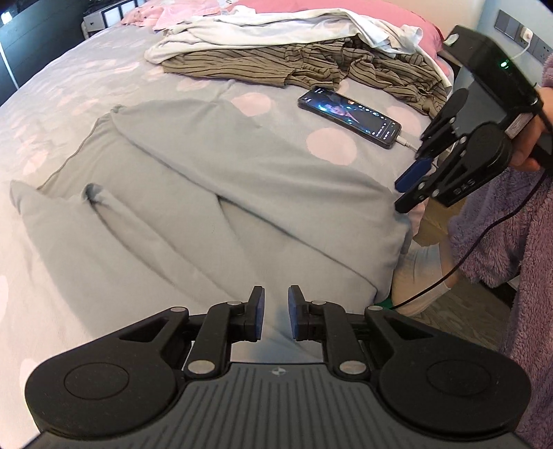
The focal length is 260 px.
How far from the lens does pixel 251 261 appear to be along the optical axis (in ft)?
0.791

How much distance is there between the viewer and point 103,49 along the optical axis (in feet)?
2.116

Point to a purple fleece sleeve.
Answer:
(511, 241)

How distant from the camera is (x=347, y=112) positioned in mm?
355

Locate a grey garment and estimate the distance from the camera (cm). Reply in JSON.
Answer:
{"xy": [214, 193], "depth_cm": 27.9}

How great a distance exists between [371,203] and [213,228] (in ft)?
0.574

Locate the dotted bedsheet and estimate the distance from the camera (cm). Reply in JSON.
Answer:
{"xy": [331, 148], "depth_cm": 32.3}

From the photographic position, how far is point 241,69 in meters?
0.394

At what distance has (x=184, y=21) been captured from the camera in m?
0.538

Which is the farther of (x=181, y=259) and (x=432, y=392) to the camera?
(x=181, y=259)

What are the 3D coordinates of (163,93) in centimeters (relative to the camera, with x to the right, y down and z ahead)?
(-21.6, -25.8, 40.1)

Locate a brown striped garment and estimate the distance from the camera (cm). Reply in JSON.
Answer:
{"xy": [304, 65], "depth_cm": 42.4}

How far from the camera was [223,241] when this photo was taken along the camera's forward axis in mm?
249

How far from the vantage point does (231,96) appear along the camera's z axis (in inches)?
15.01

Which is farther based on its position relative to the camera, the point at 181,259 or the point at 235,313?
the point at 181,259

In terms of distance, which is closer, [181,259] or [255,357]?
[255,357]

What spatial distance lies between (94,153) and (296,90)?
34.9 cm

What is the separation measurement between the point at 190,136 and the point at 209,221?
15.0 cm

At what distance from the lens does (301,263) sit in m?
0.243

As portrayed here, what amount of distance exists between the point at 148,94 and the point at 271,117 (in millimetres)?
264

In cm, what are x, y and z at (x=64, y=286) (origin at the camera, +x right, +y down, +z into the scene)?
(-24.3, 6.4, 21.4)
